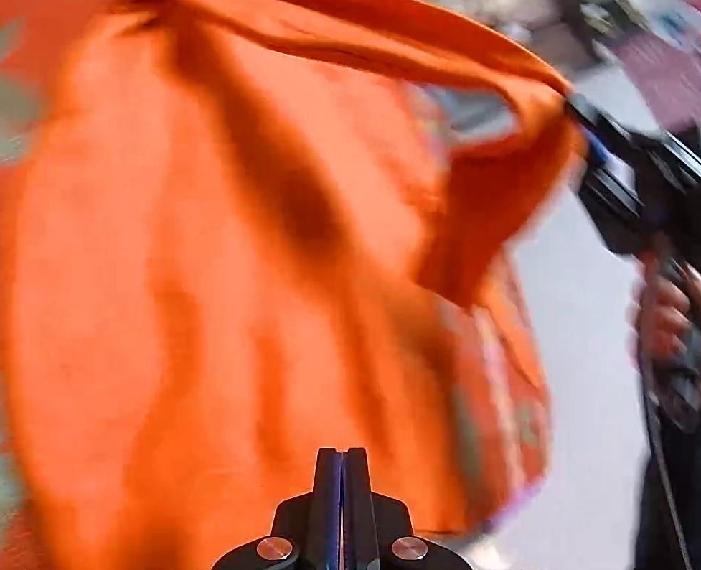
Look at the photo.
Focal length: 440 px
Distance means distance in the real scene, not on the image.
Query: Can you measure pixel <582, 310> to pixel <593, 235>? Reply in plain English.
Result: Going straight from pixel <582, 310> to pixel <593, 235> covers 0.25 meters.
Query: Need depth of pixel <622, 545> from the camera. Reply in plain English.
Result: In camera coordinates, pixel <622, 545> has a depth of 0.99 meters.
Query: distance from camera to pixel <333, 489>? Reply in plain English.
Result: The depth of pixel <333, 489> is 0.09 meters.
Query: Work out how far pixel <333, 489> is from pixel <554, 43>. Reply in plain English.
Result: In the real scene, pixel <333, 489> and pixel <554, 43> are separated by 1.86 meters, point to point.
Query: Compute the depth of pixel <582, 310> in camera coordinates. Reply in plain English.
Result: Relative to the camera, pixel <582, 310> sits at a depth of 1.25 meters.
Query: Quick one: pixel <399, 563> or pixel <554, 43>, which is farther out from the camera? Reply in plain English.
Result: Between pixel <554, 43> and pixel <399, 563>, the greater distance from the camera belongs to pixel <554, 43>.
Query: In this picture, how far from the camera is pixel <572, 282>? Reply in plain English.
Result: The z-distance from the camera to pixel <572, 282> is 1.28 meters.
